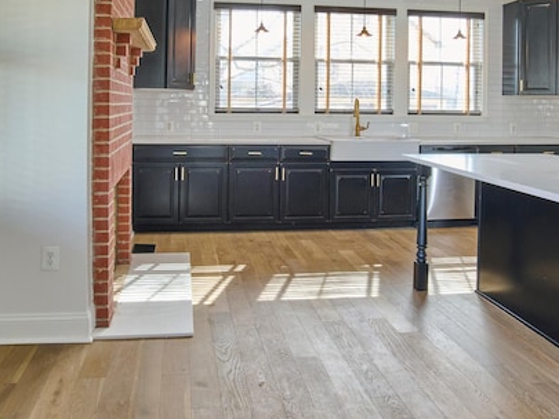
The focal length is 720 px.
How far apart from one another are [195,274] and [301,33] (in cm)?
328

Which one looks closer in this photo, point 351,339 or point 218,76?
point 351,339

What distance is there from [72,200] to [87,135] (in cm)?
33

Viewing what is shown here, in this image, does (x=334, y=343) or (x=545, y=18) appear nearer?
(x=334, y=343)

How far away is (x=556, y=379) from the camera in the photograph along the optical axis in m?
3.12

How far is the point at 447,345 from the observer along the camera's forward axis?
11.8 ft

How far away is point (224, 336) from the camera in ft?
12.3

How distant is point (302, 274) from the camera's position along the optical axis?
5.15 metres

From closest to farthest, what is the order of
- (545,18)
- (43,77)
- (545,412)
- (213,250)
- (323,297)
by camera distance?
(545,412), (43,77), (323,297), (213,250), (545,18)

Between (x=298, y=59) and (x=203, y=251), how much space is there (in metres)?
2.51

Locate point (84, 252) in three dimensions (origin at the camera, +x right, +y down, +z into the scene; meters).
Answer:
(-0.96, 0.21, 3.63)

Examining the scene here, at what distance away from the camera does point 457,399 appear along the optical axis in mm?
2904

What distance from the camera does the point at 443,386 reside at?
3.04 m

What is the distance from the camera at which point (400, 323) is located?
396 cm

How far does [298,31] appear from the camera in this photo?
7.36m

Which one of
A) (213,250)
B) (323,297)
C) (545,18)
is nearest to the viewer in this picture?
(323,297)

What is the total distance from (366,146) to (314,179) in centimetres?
60

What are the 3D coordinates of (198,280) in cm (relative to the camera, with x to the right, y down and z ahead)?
(-55, 48, 496)

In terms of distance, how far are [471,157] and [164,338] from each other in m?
2.30

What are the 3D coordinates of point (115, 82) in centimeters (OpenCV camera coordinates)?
(-90, -70, 400)

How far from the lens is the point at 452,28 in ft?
25.1

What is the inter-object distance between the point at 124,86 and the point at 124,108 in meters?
0.17

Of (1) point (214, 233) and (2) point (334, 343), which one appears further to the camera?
(1) point (214, 233)
